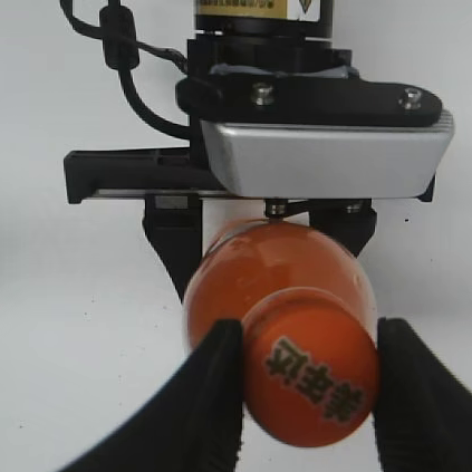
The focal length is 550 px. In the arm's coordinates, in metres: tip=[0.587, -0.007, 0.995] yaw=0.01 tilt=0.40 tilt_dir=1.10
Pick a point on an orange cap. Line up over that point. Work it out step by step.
Orange cap: at (309, 383)
Going straight down, the gripper lands at: (311, 363)
Error right in the picture ≈ -0.004 m
Error up in the picture ≈ 0.000 m
Picture right, in the arm's axes = (cos(yaw), sin(yaw)) = (cos(0.01), sin(0.01)) = (1.000, 0.010)
Picture up, in the arm's axes = (-sin(yaw), cos(yaw)) = (-0.010, 1.000)
Move = error right * picture right + error up * picture up = -0.004 * (1.000, 0.010) + 0.000 * (-0.010, 1.000) = (-0.004, 0.000) m
Goal = tip + move = (0.587, -0.007) + (-0.004, 0.000) = (0.583, -0.007) m
Length of the move = sqrt((-0.004)^2 + 0.000^2) = 0.004 m
Lined up already (within 0.02 m)? 0.004 < 0.02, so yes
